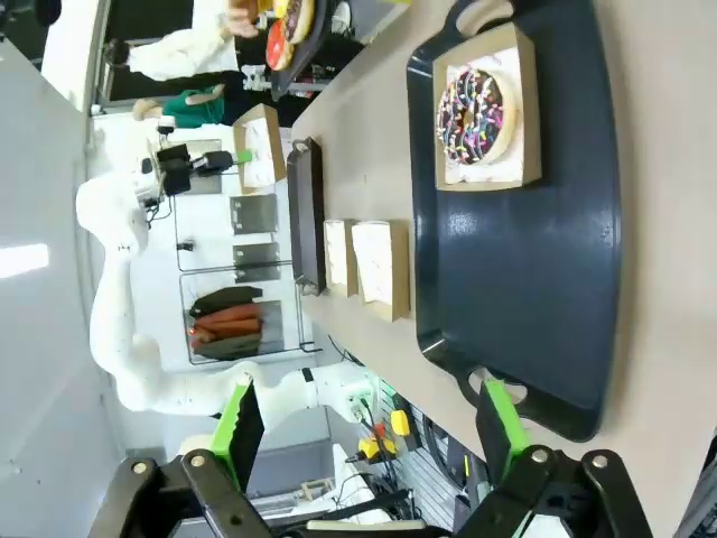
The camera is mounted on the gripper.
Input: Straight-line distance, the boxed chocolate donut at pixel (481, 112) to the point at (92, 81)? Round it. Tell me briefly.
Output: About 499 cm.
Input: Straight-line distance, the point at (31, 194) to the point at (670, 241)? Round it. Tell me briefly.
Output: About 380 cm.
Input: Straight-line distance, the point at (473, 414) to the point at (229, 110)? Round it. Tell me briefly.
Output: About 301 cm.
